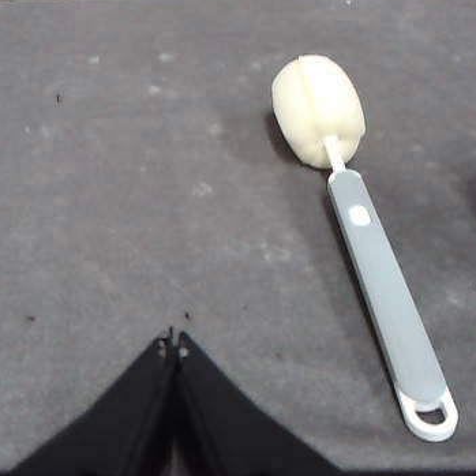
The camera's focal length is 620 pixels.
<question>To drag the handle toward the middle of the image, which side of it do you hold, left or right?</question>
<answer>Left.</answer>
<question>To drag the handle toward the middle of the image, which side of it do you hold, right or left?</question>
<answer>Left.</answer>
